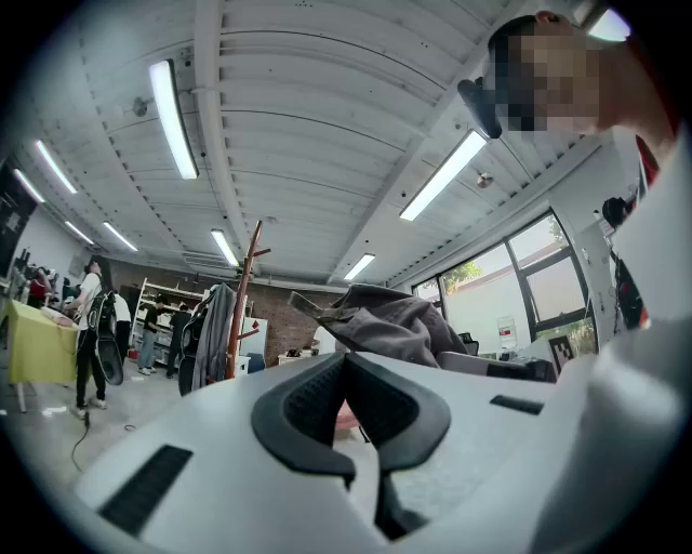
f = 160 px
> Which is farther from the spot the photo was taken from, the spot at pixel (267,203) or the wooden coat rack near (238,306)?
The spot at pixel (267,203).
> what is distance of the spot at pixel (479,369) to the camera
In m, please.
0.128 meters.
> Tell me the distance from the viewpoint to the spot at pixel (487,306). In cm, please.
242.8 centimeters.
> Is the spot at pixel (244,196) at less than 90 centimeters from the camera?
No.
